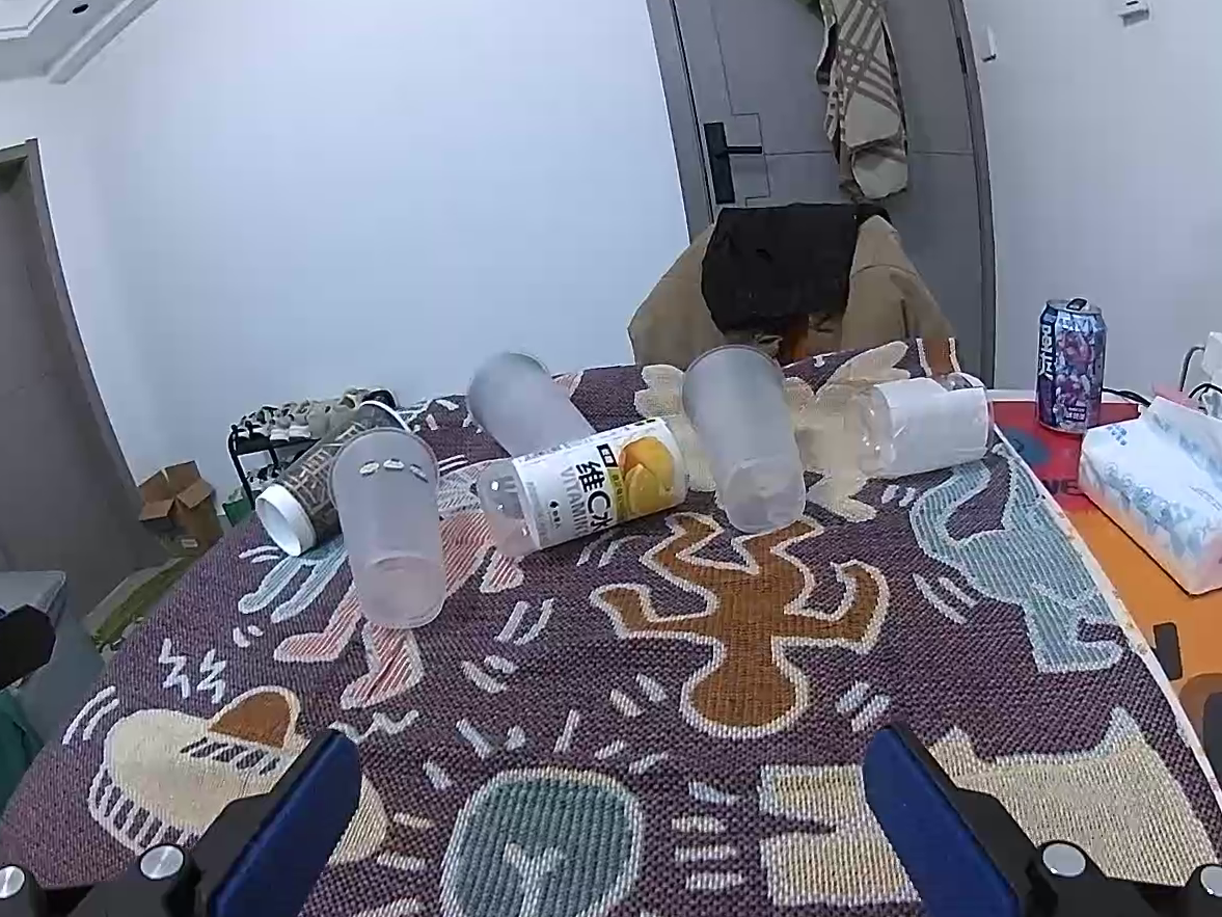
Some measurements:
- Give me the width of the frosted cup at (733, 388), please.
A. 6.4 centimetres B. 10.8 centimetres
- A. 6.4 centimetres
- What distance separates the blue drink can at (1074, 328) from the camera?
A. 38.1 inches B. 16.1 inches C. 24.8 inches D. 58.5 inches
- B. 16.1 inches
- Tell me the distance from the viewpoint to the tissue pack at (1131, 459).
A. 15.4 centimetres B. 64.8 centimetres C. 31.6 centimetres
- C. 31.6 centimetres
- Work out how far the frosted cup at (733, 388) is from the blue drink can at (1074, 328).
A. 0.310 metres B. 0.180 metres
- A. 0.310 metres
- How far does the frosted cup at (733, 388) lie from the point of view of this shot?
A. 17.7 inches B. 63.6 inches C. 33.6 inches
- A. 17.7 inches
